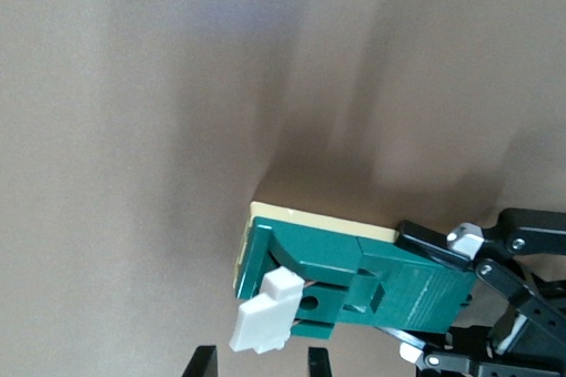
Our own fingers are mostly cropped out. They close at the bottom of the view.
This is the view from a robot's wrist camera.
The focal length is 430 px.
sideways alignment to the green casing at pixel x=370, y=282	right by 5cm
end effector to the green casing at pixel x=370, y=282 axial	4cm
